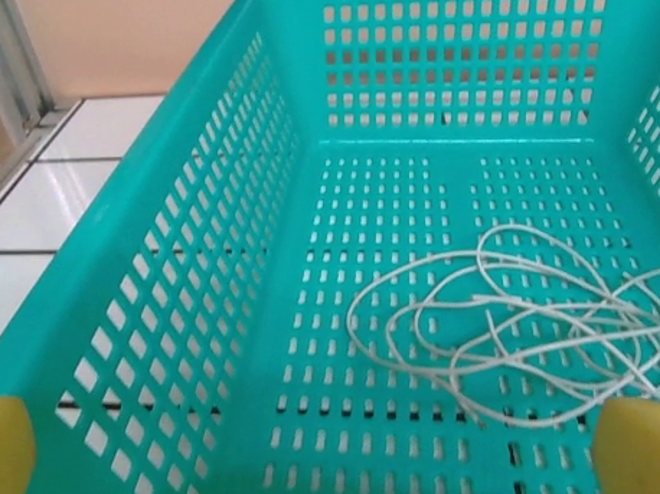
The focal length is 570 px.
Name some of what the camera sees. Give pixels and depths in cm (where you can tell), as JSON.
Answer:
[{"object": "pale whitish cable", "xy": [582, 340]}, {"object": "teal basket", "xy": [277, 159], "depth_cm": 32.6}]

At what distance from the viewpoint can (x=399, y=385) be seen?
24.0 centimetres

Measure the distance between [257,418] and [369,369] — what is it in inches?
2.04

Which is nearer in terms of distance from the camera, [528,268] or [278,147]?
[528,268]

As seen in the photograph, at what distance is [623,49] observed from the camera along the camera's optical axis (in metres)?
0.333

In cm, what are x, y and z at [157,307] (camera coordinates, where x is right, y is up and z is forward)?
(-5.7, -2.0, 18.7)

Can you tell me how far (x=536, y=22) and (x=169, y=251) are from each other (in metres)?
0.267

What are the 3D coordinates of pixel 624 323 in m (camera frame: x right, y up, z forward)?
(0.128, -0.033, 0.254)

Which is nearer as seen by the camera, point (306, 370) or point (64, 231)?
point (306, 370)

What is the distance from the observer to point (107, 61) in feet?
1.640

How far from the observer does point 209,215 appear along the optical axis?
23.3cm

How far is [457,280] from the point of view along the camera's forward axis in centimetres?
28.3

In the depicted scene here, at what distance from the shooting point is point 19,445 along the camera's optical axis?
0.299ft

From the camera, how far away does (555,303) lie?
0.881 feet

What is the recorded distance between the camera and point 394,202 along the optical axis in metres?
0.335

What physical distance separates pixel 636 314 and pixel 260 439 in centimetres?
17.3

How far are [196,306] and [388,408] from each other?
0.087m

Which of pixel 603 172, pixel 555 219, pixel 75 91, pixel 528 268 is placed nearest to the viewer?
pixel 528 268
